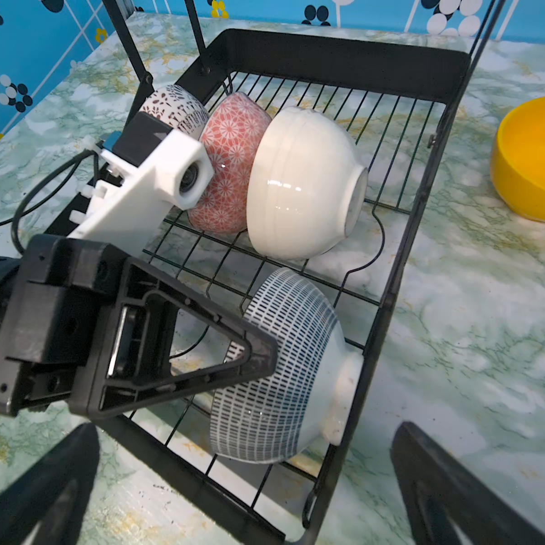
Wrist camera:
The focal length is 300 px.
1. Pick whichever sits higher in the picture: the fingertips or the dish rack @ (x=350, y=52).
In the picture, the dish rack @ (x=350, y=52) appears higher than the fingertips.
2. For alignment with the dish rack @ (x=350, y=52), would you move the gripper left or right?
From the hand's current position, the dish rack @ (x=350, y=52) is to the right.
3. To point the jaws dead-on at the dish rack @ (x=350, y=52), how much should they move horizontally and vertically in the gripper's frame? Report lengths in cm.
In gripper coordinates, pointing the fingers straight at the dish rack @ (x=350, y=52) calls for a shift of 12.2 centimetres to the right and 13.5 centimetres up.
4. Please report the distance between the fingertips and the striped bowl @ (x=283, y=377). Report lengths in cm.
The striped bowl @ (x=283, y=377) is located 5.8 centimetres from the end effector's fingertips.
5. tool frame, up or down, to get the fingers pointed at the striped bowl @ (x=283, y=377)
In the gripper's own frame, pointing straight at the striped bowl @ (x=283, y=377) requires the gripper to move down.
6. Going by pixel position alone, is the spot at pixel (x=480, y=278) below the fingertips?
No.
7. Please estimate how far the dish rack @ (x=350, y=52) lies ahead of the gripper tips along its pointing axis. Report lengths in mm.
The forward offset of the dish rack @ (x=350, y=52) from the gripper's fingertips along the tool axis is 339 millimetres.
